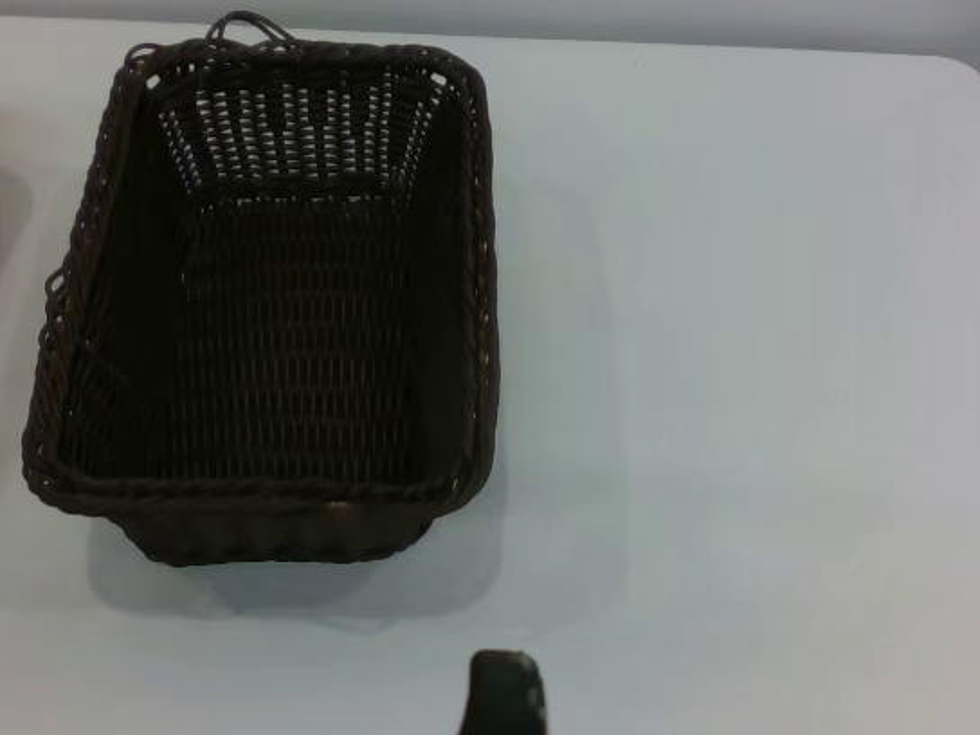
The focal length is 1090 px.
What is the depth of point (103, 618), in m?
0.510
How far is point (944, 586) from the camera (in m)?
0.508
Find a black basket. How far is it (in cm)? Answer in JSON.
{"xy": [278, 312], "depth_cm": 59.9}
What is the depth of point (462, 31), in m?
0.767
